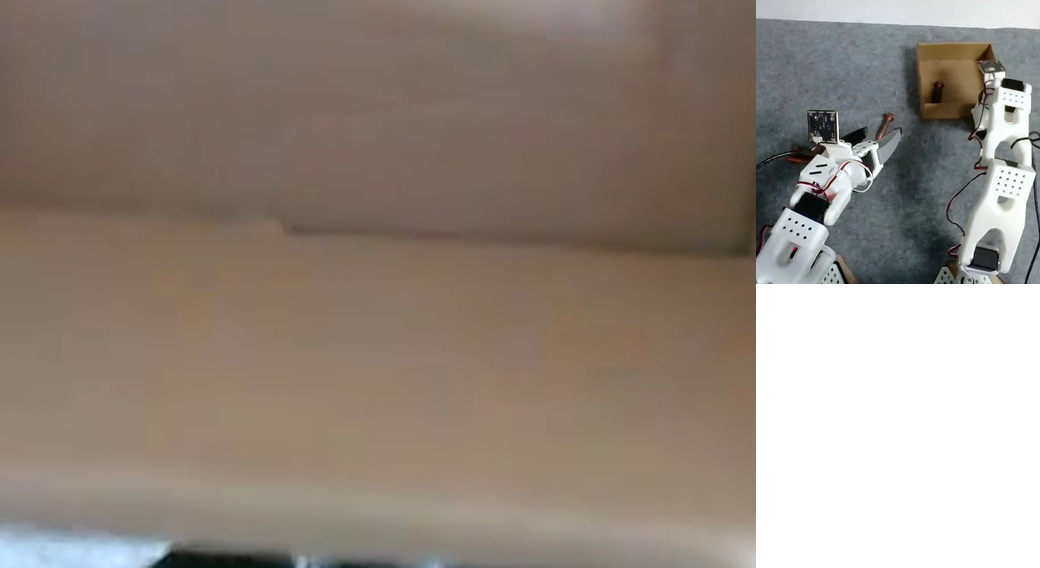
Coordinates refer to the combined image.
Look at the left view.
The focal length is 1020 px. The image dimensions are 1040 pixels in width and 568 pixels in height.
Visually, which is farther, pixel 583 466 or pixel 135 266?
pixel 135 266

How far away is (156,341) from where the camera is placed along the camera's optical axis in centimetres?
7.0

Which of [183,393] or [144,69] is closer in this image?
[183,393]

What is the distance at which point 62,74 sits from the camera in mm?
89

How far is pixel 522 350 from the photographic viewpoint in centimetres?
7.2

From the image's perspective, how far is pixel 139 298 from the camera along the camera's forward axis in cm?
7.6

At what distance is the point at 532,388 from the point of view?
2.65 inches

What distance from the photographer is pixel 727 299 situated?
84mm

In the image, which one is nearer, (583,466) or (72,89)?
(583,466)

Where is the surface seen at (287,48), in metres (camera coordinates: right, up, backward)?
(-0.007, 0.020, -0.087)

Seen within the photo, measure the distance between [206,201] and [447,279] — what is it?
0.023 metres

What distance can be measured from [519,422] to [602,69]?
3.5cm

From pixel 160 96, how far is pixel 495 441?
0.045 m

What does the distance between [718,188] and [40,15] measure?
0.059m

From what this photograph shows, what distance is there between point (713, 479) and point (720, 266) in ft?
0.121

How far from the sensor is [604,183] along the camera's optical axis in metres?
0.088

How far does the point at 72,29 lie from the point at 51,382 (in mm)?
37

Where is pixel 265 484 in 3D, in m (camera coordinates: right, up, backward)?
(-0.006, -0.011, -0.056)

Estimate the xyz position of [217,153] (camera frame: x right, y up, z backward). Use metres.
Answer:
(-0.014, 0.011, -0.090)

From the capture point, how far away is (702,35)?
0.084 metres

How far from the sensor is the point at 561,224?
90 millimetres
